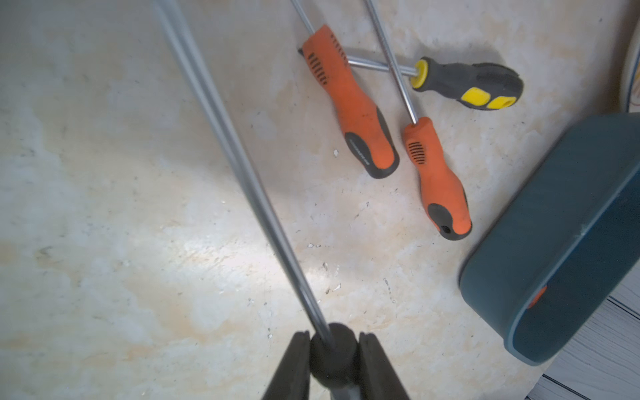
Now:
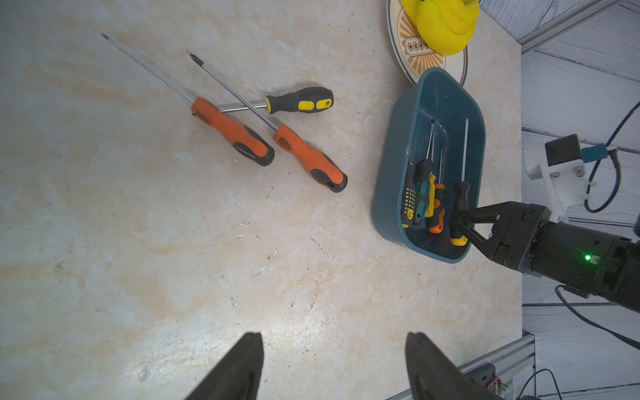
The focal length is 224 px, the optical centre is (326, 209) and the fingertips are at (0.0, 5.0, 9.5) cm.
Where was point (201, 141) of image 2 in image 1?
[297, 105]
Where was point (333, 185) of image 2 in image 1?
[450, 232]
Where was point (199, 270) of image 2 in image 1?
[239, 292]
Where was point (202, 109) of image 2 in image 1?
[322, 54]
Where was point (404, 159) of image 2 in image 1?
[572, 240]
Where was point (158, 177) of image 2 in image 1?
[217, 150]
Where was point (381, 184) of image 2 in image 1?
[495, 234]
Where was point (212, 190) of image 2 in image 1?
[288, 189]
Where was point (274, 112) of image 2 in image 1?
[422, 90]
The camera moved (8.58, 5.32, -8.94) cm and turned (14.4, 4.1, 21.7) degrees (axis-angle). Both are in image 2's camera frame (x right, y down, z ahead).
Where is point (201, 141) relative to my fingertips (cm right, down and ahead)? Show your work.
In image 1: (297, 105)
Lens distortion: small
Without the rotation = (297, 105) rotated by (-14.4, -4.1, -21.7) degrees = (259, 185)
Shift in x = 259 - 201 = 58 px
Pixels from centre = 259 - 326 = -67 px
Depth = (focal length × move right - pixels from centre × move ahead) / shift = (224 × 8.58 - (-67) × (-8.94)) / 58 = (1921.92 - 598.98) / 58 = 1322.94 / 58 = 22.8 cm
Right of the camera ≈ -12.7 cm
Down from the camera ≈ -6.5 cm
Offset = (right, down, depth) - fingertips = (-12.7, -6.5, 22.8) - (0.0, 5.0, 9.5) = (-12.7, -11.5, 13.3) cm
Between the fingers? no
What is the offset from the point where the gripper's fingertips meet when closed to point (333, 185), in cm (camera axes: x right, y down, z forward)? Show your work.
In image 1: (450, 232)
Lens distortion: small
Without the rotation = (450, 232) rotated by (-14.4, -4.1, -21.7) degrees = (444, 243)
Shift in x = 444 - 333 = 111 px
Pixels from centre = 444 - 326 = 118 px
Depth = (focal length × move right - pixels from centre × move ahead) / shift = (224 × 8.58 - 118 × (-8.94)) / 111 = (1921.92 - (-1054.92)) / 111 = 2976.84 / 111 = 26.8 cm
Right of the camera = (x - centre x) × depth / focal length = (333 - 326) × 26.8 / 224 = 0.8 cm
Down from the camera = (y - centre y) × depth / focal length = (185 - 209) × 26.8 / 224 = -2.9 cm
Offset = (right, down, depth) - fingertips = (0.8, -2.9, 26.8) - (0.0, 5.0, 9.5) = (0.8, -7.9, 17.3) cm
Between the fingers? no
